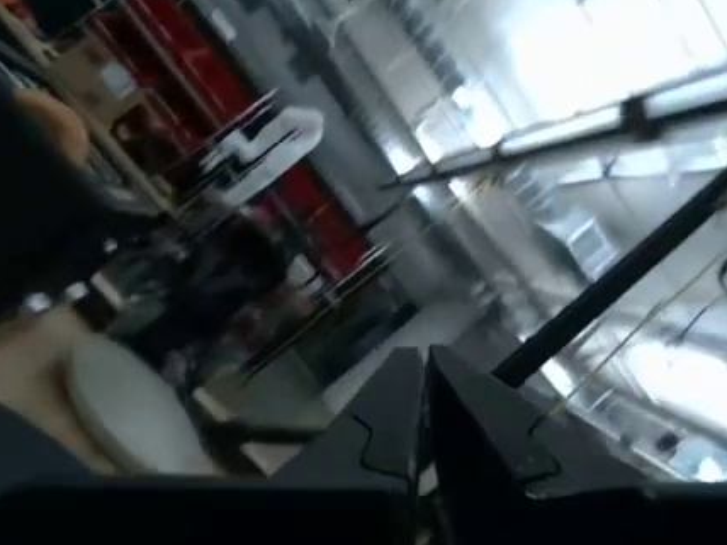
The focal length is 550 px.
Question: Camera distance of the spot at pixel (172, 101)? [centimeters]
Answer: 440.9

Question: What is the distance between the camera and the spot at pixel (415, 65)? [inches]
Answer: 190.7

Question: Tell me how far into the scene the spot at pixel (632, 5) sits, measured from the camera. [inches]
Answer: 112.9

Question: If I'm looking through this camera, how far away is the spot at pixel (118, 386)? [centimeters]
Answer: 59.7

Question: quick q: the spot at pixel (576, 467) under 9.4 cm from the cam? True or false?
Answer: true

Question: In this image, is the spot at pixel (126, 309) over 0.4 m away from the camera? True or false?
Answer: true

